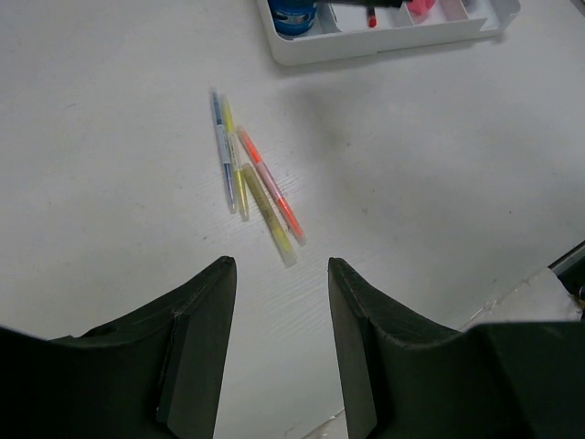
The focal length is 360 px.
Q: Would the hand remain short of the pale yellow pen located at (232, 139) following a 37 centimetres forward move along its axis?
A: no
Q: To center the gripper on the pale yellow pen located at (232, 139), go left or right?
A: left
